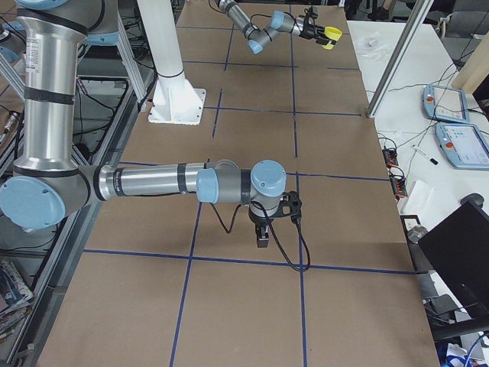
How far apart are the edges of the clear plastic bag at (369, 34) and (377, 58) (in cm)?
21.2
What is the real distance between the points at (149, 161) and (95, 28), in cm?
69.9
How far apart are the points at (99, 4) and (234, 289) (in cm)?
87.4
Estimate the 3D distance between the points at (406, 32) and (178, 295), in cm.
128.7
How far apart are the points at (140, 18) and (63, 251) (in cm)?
151.7
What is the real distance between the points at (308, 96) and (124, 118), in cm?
177.8
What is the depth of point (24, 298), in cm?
154.8
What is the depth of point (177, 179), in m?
0.72
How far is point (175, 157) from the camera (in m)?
1.29
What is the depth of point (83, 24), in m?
0.56
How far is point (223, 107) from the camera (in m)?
1.49
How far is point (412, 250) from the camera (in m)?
1.07
